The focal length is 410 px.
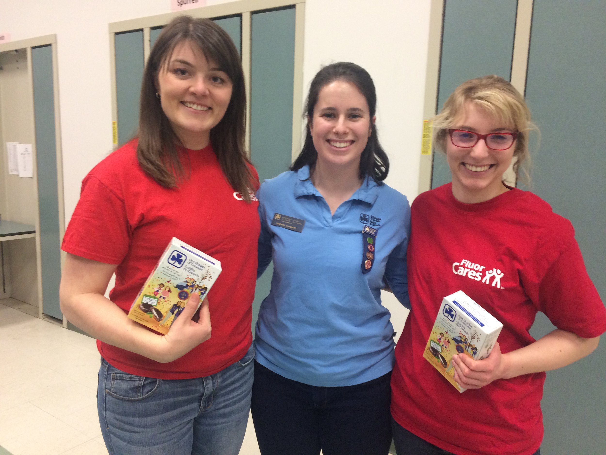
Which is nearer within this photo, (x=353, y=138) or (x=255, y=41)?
(x=353, y=138)

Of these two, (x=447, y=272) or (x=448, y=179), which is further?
(x=448, y=179)

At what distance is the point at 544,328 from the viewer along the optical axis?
1.76 metres

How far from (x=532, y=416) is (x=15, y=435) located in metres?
2.55

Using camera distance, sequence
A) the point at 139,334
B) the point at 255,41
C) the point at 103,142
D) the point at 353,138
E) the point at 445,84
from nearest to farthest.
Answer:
the point at 139,334
the point at 353,138
the point at 445,84
the point at 255,41
the point at 103,142

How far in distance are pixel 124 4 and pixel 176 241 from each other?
2783 millimetres

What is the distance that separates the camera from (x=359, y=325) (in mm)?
1192

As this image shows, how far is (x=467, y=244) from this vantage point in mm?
1045

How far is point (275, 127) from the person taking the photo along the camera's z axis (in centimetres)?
239

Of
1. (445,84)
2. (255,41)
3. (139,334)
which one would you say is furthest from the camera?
(255,41)

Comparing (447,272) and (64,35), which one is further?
(64,35)

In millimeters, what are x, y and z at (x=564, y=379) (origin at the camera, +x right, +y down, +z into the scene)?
(1120, 650, 1743)

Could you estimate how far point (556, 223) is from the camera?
980 mm

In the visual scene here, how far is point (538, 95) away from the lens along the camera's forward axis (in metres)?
1.67

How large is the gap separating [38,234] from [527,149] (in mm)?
3962

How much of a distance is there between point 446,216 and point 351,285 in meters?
0.32

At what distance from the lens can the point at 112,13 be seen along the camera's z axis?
2.99 metres

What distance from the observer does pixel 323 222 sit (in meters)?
1.22

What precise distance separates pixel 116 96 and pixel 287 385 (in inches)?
107

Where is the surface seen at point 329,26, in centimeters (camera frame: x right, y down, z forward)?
(14, -106, 214)

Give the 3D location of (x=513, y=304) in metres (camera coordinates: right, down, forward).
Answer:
(0.51, 0.19, 0.99)

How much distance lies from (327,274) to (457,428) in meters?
0.50

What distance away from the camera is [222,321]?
111 cm
